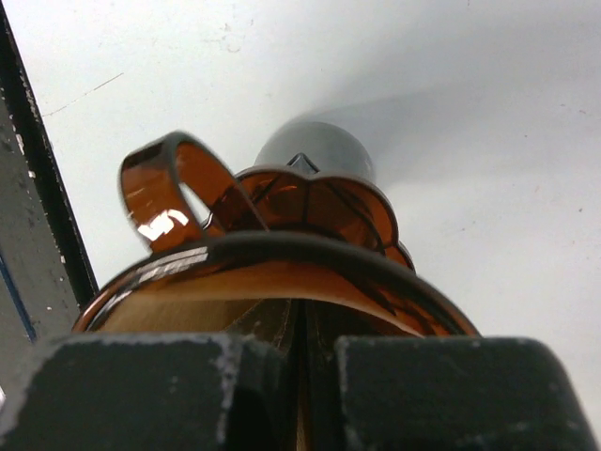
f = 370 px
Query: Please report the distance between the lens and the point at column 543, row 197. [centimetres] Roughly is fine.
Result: The point at column 543, row 197 appears at a camera distance of 27 cm.
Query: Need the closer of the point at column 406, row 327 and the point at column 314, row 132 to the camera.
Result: Of the point at column 314, row 132 and the point at column 406, row 327, the one nearer the lens is the point at column 406, row 327.
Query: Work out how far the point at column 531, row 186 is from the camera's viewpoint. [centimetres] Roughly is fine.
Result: Along the camera's viewing axis, the point at column 531, row 186 is 27 cm out.
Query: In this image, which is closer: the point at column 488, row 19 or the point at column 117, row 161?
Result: Between the point at column 488, row 19 and the point at column 117, row 161, the one closer to the camera is the point at column 488, row 19.
